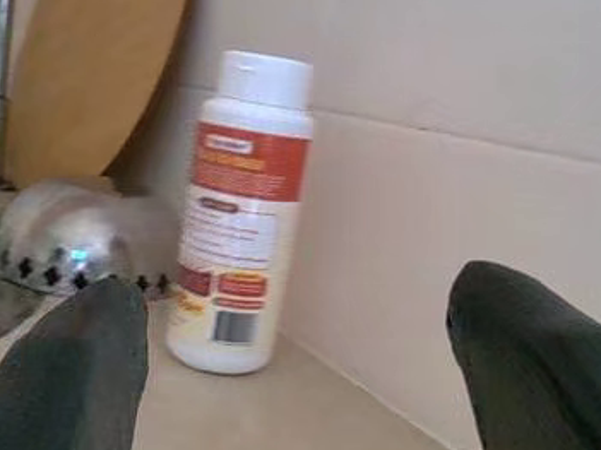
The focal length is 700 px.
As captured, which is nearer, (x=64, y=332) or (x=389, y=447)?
(x=64, y=332)

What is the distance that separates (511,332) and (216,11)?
0.412 metres

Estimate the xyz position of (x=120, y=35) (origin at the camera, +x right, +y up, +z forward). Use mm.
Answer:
(-133, 141, 513)

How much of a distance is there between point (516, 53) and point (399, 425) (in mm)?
155

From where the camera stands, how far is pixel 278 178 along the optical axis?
0.956 ft

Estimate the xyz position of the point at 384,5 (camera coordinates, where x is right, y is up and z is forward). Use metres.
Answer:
(0.039, 0.102, 0.334)

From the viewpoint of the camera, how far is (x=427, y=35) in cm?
31.1

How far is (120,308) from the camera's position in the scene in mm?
91

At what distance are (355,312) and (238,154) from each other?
95mm

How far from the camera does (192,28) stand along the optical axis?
0.481 m

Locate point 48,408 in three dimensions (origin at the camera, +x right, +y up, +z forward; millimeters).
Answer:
(-24, -17, 64)

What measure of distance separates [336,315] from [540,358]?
264 mm

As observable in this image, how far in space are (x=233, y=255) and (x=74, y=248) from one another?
125mm

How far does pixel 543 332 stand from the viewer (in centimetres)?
7.9

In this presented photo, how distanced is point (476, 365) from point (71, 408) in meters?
0.055

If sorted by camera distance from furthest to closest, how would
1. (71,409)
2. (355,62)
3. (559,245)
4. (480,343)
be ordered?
(355,62) → (559,245) → (480,343) → (71,409)

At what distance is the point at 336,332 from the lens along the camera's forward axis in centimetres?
33.7

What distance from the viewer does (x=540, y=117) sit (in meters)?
0.262

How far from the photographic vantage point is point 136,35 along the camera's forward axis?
495mm

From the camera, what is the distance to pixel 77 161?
0.515 meters

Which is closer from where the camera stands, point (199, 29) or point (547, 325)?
point (547, 325)

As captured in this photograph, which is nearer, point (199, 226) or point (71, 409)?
point (71, 409)

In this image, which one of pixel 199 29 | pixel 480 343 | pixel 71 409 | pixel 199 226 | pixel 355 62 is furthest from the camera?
pixel 199 29
